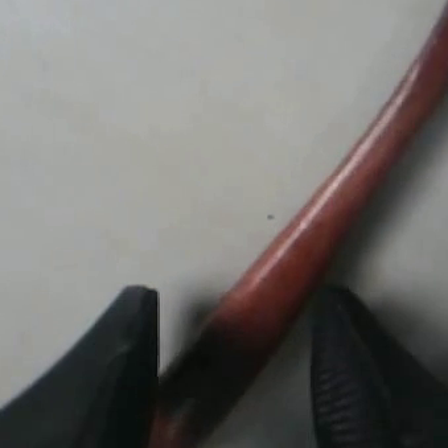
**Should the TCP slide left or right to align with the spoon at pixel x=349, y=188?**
Right.

